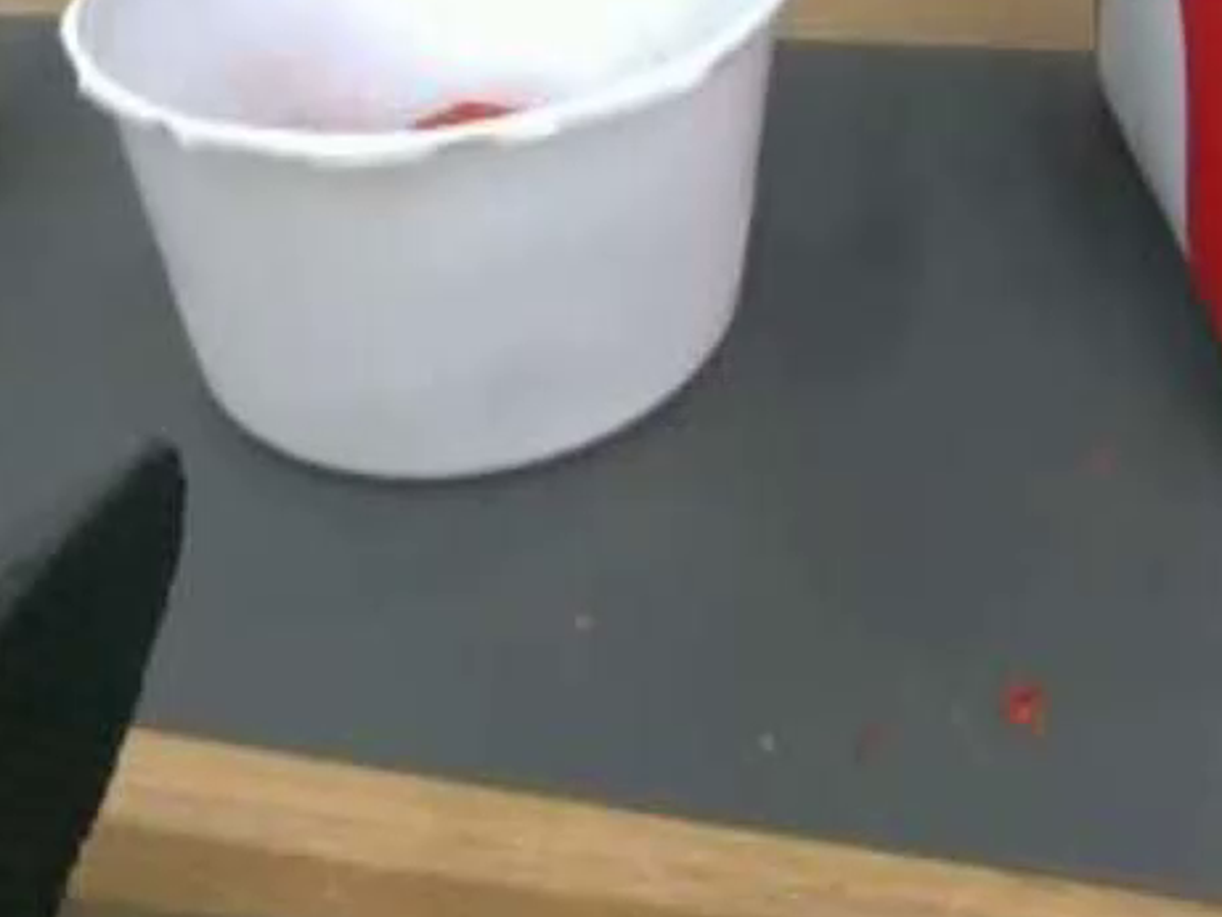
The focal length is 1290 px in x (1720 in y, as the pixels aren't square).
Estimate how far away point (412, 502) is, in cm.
37.8
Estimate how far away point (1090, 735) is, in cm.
30.0
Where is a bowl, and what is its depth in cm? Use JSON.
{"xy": [504, 149], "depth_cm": 31.9}
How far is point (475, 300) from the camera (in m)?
0.346
